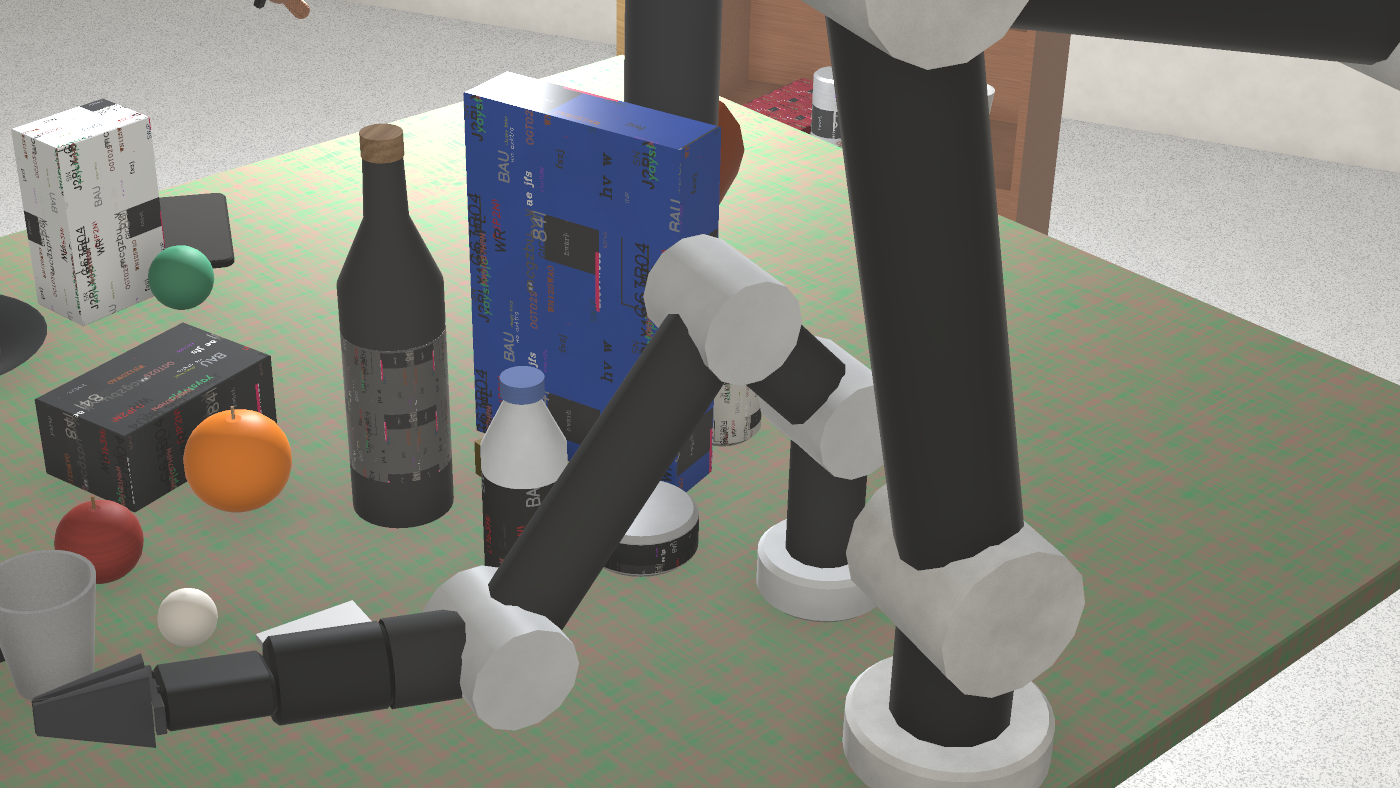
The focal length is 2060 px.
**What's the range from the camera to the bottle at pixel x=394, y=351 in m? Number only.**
1.46

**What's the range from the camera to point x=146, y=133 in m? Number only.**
1.78

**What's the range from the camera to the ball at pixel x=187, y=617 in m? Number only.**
1.38

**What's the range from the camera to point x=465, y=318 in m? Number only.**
1.83

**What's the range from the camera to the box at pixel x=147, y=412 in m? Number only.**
1.54

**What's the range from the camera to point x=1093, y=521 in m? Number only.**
1.56

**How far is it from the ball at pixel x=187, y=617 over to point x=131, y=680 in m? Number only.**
0.20

